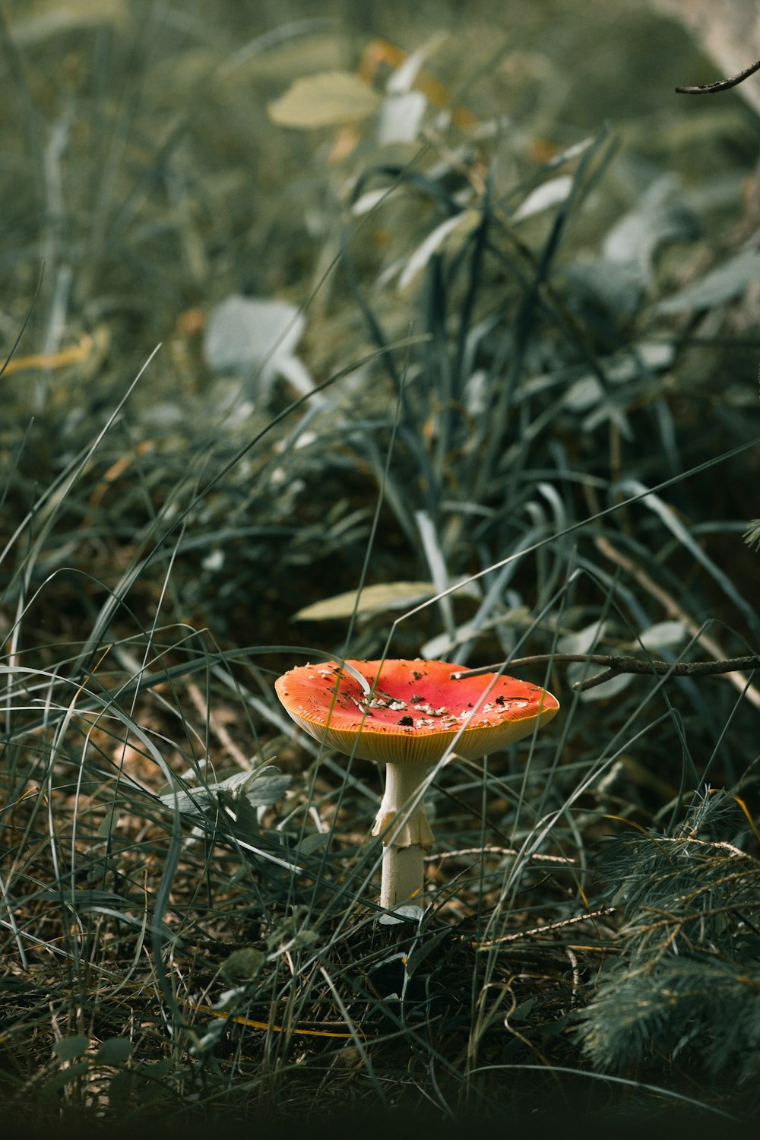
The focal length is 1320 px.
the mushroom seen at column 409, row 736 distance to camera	0.55 metres
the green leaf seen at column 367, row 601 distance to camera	0.72 metres
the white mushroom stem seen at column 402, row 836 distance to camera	0.58 metres
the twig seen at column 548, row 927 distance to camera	0.58 metres
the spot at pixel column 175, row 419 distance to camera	0.92 metres
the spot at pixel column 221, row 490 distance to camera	0.86 metres
